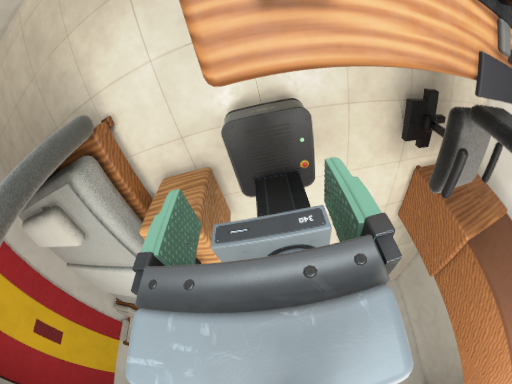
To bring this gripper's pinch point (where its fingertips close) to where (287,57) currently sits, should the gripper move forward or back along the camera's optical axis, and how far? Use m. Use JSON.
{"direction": "forward", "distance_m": 0.153}

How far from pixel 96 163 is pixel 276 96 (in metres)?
1.191

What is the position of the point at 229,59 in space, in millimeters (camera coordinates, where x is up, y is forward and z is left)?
(232, 284, 46)

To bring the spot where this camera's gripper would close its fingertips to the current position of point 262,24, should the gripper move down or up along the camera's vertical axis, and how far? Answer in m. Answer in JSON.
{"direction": "up", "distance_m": 0.284}

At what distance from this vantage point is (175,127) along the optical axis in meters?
1.128

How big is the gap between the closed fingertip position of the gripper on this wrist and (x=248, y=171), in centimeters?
95.6

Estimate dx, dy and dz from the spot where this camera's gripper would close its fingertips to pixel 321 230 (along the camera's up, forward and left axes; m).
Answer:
(-0.088, 0.301, -0.154)

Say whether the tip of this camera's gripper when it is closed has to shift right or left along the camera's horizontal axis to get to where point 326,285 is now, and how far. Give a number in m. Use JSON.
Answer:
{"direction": "right", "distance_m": 0.022}

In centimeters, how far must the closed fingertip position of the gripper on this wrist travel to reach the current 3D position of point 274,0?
33.2

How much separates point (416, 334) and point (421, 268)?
1.605 metres

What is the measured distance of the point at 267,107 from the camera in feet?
3.069

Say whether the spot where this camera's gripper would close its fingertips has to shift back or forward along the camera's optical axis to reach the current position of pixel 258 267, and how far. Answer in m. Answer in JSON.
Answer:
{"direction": "back", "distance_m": 0.068}

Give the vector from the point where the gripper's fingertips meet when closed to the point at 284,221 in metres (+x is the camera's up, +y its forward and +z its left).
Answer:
(-0.071, 0.342, -0.071)

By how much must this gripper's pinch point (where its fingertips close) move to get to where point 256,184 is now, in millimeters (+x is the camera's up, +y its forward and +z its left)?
(43, 940, -3)

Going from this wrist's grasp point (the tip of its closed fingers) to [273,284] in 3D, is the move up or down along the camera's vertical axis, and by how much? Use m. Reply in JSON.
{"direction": "down", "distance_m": 0.028}

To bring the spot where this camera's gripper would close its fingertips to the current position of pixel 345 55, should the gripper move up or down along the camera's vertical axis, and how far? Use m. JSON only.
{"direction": "up", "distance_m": 0.258}

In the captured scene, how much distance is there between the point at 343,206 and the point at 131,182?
1.450 meters

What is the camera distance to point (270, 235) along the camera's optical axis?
454 mm

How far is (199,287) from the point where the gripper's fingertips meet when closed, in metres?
0.079

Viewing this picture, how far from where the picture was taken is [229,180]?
4.699ft
